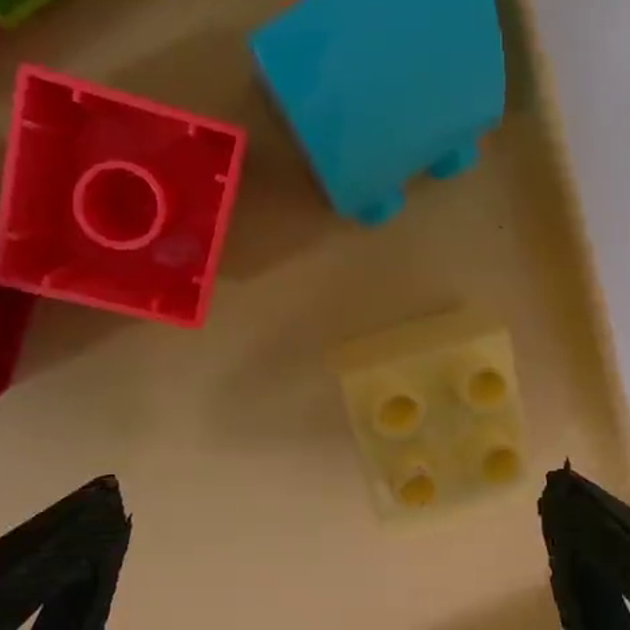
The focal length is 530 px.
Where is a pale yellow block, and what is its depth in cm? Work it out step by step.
Position in the image: (437, 421)
Opposite edges: (412, 321), (465, 499)
Span in the image = √((465 - 412)² + (499 - 321)²) = 186 px
Real span ≈ 3.7 cm
Depth = focal length × real span / span in the image = 530 × 3.7 / 186 = 10.5 cm
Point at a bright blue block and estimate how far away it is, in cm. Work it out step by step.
Position in the image: (381, 89)
Opposite edges: (297, 135), (499, 19)
Span in the image = √((499 - 297)² + (135 - 19)²) = 233 px
Real span ≈ 3.3 cm
Depth = focal length × real span / span in the image = 530 × 3.3 / 233 = 7.5 cm
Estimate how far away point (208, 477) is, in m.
0.117
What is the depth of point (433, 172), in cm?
9.7
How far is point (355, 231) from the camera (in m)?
0.107
